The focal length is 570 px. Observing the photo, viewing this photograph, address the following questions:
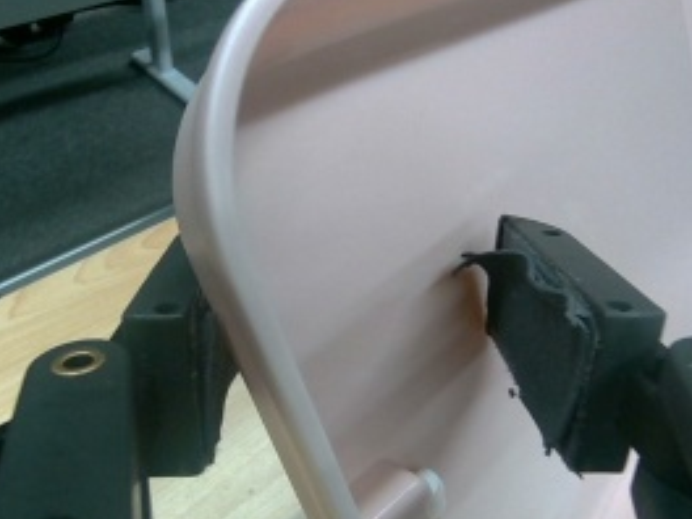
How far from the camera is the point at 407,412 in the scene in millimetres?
114

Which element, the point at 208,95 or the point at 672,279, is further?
the point at 672,279

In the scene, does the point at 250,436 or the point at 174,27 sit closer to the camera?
the point at 250,436

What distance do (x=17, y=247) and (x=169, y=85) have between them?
659 mm

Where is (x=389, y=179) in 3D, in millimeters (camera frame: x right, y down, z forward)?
(8, -16, 113)

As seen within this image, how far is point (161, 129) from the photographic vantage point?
5.051 feet

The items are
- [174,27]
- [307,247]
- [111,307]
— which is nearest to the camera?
[307,247]

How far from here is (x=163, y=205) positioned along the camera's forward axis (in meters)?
1.342

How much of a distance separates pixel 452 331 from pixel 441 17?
68 millimetres

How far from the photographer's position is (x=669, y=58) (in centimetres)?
19.2

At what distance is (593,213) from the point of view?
16.8cm

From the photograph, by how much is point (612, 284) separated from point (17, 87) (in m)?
1.880

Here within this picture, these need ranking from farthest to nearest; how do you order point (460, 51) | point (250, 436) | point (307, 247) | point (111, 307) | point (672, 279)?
1. point (111, 307)
2. point (250, 436)
3. point (672, 279)
4. point (460, 51)
5. point (307, 247)

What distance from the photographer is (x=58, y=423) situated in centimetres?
6.1

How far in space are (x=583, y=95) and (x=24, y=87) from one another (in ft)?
5.940

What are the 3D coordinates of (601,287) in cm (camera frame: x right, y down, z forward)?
(3.9, 0.4, 8.7)

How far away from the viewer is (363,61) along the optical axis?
0.109m

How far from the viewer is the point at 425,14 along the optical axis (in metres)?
0.120

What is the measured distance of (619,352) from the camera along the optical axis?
0.263ft

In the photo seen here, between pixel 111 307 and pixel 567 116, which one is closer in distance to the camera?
pixel 567 116

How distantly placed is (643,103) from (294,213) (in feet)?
0.457

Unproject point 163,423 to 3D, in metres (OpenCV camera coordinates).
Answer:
(-0.026, 0.023, 0.079)

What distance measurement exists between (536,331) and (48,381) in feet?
0.249
